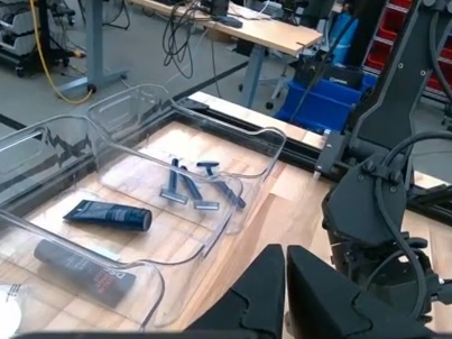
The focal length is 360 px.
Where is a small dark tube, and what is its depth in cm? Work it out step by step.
Location: (129, 218)
Edge pixels: (73, 209), (151, 221)
Apparent size = √((151 − 73)² + (221 − 209)²) = 79 px
True size ≈ 10.4 cm
Distance = focal length × true size ÷ apparent size = 360 × 10.4 ÷ 79 = 47.4 cm
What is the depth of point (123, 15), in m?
3.749
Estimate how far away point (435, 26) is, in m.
0.350
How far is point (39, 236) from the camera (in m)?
0.326
